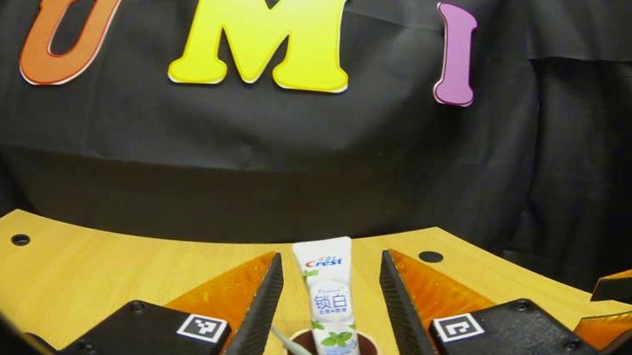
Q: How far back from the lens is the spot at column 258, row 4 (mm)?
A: about 430 millimeters
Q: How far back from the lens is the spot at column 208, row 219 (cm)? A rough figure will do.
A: about 50 centimeters
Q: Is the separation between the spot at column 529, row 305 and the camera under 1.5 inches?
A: nope
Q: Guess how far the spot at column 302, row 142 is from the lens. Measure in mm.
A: about 515 millimeters
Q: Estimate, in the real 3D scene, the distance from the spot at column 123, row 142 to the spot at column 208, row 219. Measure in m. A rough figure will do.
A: about 0.24 meters
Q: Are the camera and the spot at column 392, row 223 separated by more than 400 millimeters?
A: yep
